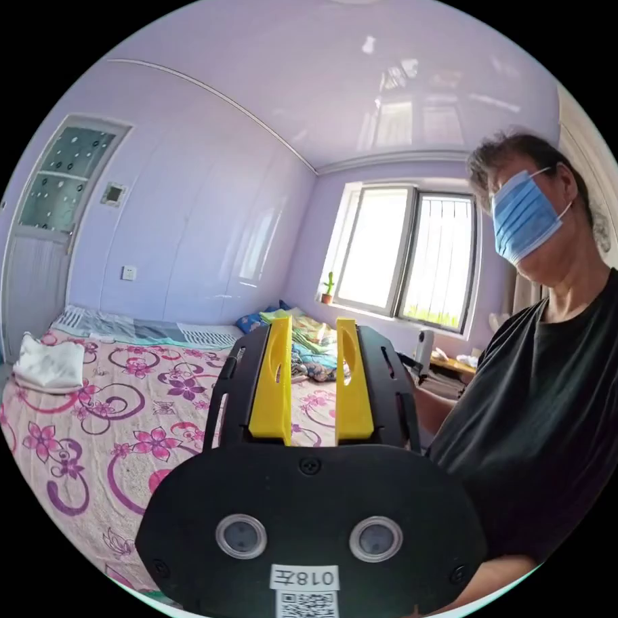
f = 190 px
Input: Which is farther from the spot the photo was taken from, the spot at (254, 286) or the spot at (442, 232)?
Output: The spot at (254, 286)
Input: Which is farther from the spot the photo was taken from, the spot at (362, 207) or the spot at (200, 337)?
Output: The spot at (362, 207)
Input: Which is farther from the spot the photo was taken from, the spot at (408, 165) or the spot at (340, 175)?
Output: The spot at (340, 175)
